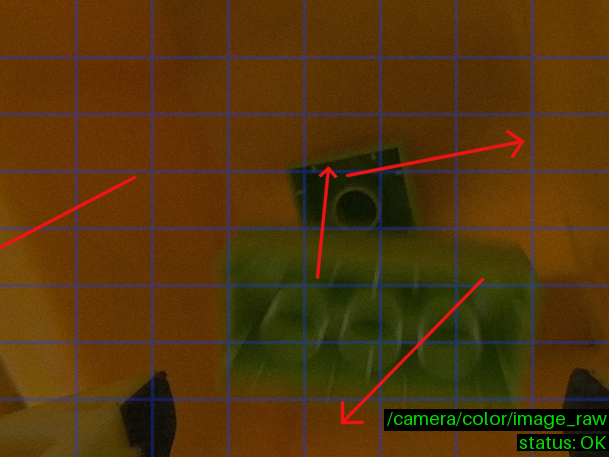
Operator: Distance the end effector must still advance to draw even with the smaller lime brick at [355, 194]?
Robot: The along-axis distance from the fingertips to the smaller lime brick at [355, 194] works out to 0.063 meters.
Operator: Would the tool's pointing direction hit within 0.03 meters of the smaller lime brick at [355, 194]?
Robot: Yep.
